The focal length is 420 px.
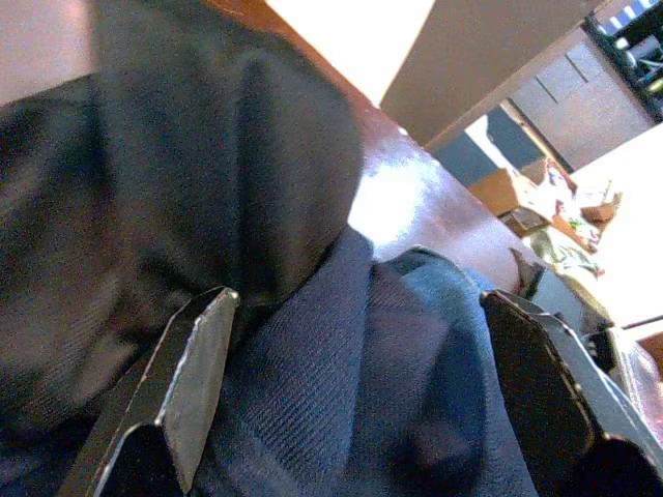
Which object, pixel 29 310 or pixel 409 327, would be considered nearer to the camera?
pixel 29 310

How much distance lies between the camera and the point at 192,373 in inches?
2.97

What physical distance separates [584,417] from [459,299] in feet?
0.199

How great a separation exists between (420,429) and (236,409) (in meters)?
0.047

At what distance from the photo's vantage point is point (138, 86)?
93mm

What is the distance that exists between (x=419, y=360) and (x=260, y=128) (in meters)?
0.073

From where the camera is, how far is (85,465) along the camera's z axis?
0.060 metres

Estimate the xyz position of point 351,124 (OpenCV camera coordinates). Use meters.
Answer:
(0.005, -0.034, 0.117)

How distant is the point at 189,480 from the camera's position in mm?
69

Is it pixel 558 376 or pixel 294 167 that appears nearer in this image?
pixel 558 376

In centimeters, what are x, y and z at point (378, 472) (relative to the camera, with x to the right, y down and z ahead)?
(1.0, 5.2, 9.8)

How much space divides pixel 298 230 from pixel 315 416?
0.146 ft

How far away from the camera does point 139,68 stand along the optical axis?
0.093 meters

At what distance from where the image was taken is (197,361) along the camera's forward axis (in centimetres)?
7.8

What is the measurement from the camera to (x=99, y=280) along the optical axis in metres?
0.094

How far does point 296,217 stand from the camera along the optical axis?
10.7 cm

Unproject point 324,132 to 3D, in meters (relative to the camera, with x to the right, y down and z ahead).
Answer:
(-0.002, -0.030, 0.109)

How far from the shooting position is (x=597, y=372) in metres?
0.073

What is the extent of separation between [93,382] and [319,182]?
0.227 ft

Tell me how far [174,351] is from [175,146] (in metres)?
0.047
